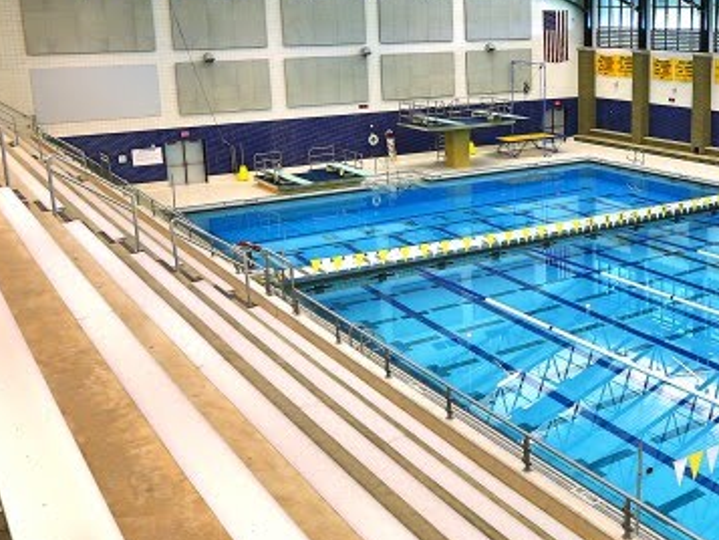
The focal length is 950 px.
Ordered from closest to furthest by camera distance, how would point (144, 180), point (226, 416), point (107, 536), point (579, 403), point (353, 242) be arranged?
point (107, 536) → point (226, 416) → point (579, 403) → point (353, 242) → point (144, 180)

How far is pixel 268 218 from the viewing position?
74.3ft

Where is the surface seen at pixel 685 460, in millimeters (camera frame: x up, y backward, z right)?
(-1950, -9313, 3278)

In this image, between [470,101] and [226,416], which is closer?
[226,416]

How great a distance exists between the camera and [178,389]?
12.4ft

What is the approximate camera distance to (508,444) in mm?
8532

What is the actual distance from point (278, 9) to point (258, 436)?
2423 cm

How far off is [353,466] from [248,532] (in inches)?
64.8

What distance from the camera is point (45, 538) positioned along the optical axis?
2.30 metres

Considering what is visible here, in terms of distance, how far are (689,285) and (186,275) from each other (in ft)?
30.9

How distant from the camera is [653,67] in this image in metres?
27.1

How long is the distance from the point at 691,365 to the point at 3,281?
9.43m

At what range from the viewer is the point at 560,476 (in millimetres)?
7601

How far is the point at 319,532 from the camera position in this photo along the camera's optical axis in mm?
3131

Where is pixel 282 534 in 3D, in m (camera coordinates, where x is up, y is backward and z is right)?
(-0.72, -2.75, -0.19)

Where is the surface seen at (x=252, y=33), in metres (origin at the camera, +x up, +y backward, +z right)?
(6.31, -26.46, -2.69)

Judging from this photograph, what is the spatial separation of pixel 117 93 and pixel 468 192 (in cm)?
905

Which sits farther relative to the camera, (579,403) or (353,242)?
(353,242)

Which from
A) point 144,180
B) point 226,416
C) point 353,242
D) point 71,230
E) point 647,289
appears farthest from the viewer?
point 144,180

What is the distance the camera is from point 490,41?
29238 mm

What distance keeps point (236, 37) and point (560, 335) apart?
1583cm

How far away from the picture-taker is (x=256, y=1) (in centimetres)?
2634

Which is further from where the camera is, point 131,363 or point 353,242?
point 353,242
